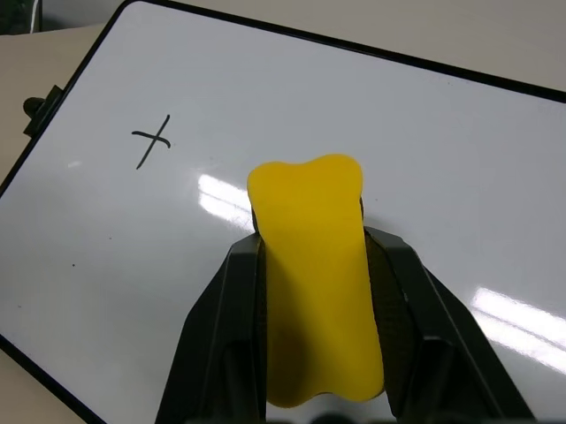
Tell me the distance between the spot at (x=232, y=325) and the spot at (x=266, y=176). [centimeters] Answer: Looks like 5 centimeters.
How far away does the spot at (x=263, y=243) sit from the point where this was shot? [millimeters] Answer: It's roughly 94 millimeters from the lens.
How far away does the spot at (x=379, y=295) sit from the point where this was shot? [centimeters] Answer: 8 centimeters or so.
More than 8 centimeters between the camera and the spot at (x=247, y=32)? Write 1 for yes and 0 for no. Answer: 1
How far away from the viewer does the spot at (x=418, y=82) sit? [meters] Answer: Estimated at 0.14 meters.
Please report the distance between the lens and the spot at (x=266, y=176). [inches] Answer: It's about 4 inches away.
